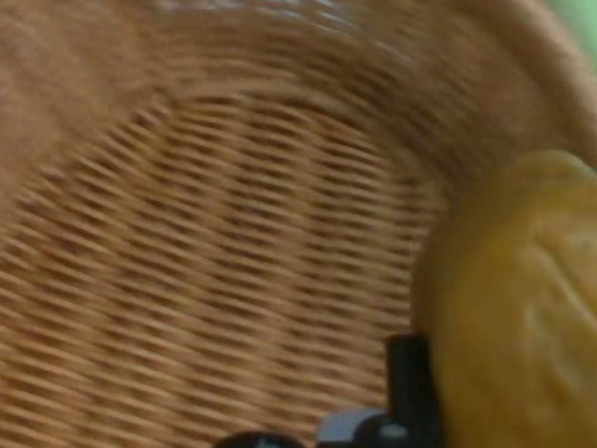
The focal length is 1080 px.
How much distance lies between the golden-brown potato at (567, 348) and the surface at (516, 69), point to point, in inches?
Approximately 7.8 in.

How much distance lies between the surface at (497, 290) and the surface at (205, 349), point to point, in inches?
Approximately 8.5 in.

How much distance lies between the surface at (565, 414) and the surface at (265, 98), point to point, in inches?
Approximately 9.8 in.

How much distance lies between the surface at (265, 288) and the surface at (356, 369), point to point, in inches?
Approximately 1.6 in.

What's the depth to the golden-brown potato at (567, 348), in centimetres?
15.0 cm or so.

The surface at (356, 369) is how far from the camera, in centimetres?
The depth is 34.7 cm.

